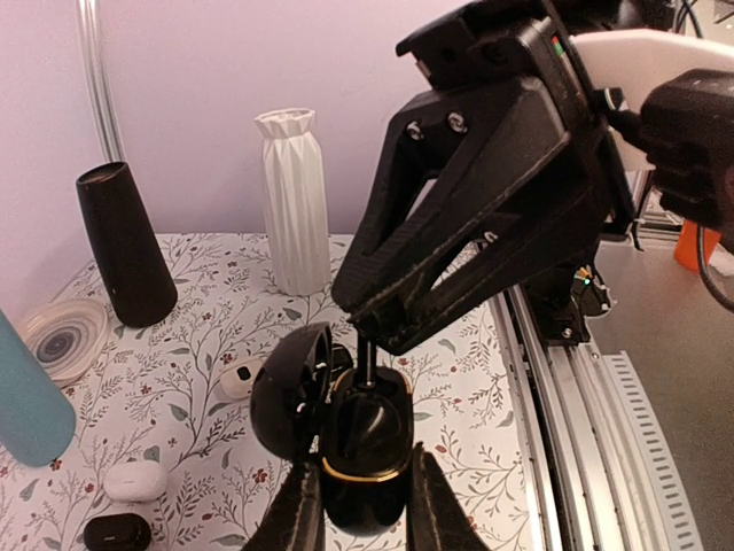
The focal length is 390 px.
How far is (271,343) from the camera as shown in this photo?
0.457 m

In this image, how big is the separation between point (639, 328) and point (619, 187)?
1.462 feet

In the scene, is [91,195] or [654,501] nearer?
[654,501]

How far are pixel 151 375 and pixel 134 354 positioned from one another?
55 millimetres

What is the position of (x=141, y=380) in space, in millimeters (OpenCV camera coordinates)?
(-263, 131, 402)

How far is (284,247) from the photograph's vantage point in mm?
493

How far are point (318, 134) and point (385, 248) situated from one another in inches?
22.96

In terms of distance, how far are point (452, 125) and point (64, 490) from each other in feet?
1.478

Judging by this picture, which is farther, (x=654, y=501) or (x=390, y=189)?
(x=654, y=501)

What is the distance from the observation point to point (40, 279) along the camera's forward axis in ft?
1.646

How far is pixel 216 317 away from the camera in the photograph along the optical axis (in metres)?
0.499

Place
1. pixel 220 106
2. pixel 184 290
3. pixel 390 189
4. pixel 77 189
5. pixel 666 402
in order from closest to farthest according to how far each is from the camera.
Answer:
pixel 390 189 → pixel 666 402 → pixel 77 189 → pixel 184 290 → pixel 220 106

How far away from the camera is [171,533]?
0.258m

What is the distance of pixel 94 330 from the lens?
457 millimetres

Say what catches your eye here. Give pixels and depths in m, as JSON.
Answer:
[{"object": "charging case", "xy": [365, 441], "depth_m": 0.082}, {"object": "white pod", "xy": [135, 480], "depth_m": 0.275}, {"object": "spiral-patterned dish", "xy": [52, 335], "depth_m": 0.444}, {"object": "white ribbed vase", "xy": [295, 201], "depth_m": 0.457}, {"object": "black pod", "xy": [116, 532], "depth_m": 0.230}, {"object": "dark tapered vase", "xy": [124, 243], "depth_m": 0.416}]

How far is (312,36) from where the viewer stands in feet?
1.772

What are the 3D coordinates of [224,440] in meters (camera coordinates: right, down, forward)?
(-0.137, 0.167, 0.344)

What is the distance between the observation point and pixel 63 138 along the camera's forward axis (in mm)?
528
